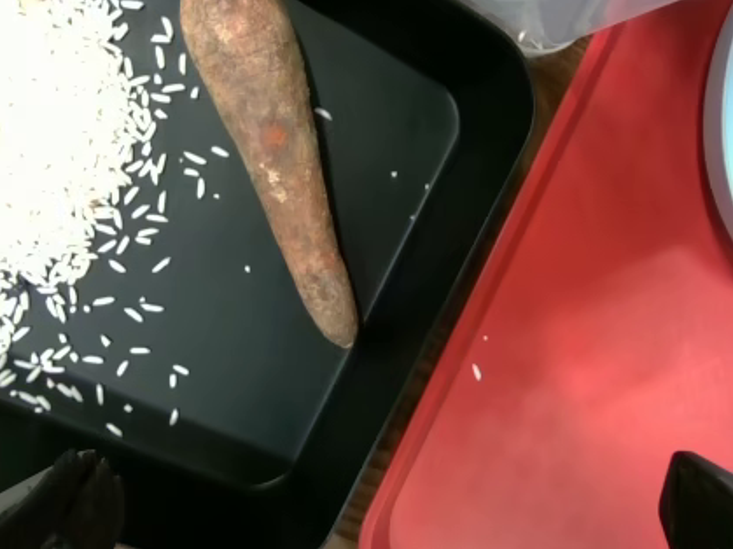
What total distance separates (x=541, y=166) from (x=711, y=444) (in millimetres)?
154

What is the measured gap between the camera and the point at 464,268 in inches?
6.91

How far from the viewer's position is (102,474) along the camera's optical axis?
0.303ft

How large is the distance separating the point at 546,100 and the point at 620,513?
0.182 meters

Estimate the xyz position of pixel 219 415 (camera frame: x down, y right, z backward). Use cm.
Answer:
(5.1, -5.3, -20.6)

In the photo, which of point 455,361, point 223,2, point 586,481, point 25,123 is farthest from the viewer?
point 586,481

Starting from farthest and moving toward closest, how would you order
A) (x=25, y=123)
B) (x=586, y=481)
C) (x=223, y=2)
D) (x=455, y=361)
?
(x=586, y=481) → (x=455, y=361) → (x=25, y=123) → (x=223, y=2)

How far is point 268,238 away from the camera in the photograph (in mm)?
201

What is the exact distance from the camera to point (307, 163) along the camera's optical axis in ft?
0.584

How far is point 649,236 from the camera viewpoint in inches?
9.09

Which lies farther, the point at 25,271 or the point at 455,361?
the point at 455,361

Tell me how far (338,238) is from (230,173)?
4.3 cm

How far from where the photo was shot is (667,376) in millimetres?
242

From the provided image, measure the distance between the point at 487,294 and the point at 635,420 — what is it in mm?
93

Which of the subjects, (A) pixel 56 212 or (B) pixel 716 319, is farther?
(B) pixel 716 319

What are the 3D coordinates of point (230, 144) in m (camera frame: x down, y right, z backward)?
(-0.044, -0.046, -0.194)

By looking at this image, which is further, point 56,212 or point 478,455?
point 478,455

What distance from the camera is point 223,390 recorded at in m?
0.205

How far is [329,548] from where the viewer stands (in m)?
0.222

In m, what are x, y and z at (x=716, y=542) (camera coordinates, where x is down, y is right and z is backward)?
(0.038, 0.050, -0.077)

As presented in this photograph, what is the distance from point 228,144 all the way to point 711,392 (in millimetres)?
230

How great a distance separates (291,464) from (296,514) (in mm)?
22

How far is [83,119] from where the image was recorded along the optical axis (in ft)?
0.603
